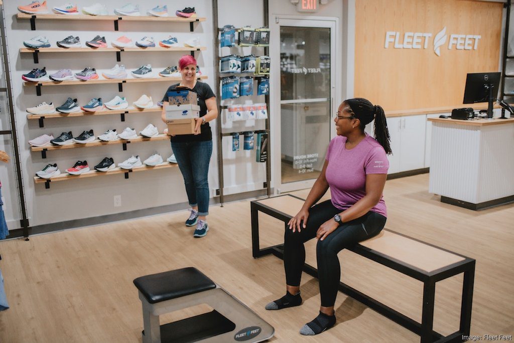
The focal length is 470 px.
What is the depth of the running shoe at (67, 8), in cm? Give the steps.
Edge pixels: (52, 9), (78, 8)
Physical size parallel to the image plane: about 23.2 cm
Apparent size = sqrt((78 - 52)^2 + (9 - 8)^2) = 26 px
Distance = focal length * physical size / apparent size = 470 * 23.2 / 26 = 419.4 cm
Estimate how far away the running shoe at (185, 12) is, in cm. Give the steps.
Edge pixels: (175, 13), (195, 11)
Physical size parallel to the image plane: about 20.9 cm
Apparent size = sqrt((195 - 175)^2 + (13 - 11)^2) = 20 px
Distance = focal length * physical size / apparent size = 470 * 20.9 / 20 = 491.1 cm
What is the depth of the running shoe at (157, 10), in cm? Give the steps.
Edge pixels: (147, 11), (167, 10)
Physical size parallel to the image plane: about 20.1 cm
Apparent size = sqrt((167 - 147)^2 + (11 - 10)^2) = 20 px
Distance = focal length * physical size / apparent size = 470 * 20.1 / 20 = 472.4 cm
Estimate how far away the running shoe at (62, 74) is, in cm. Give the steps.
Edge pixels: (49, 77), (72, 73)
Physical size parallel to the image plane: about 22.4 cm
Apparent size = sqrt((72 - 49)^2 + (77 - 73)^2) = 23 px
Distance = focal length * physical size / apparent size = 470 * 22.4 / 23 = 457.7 cm
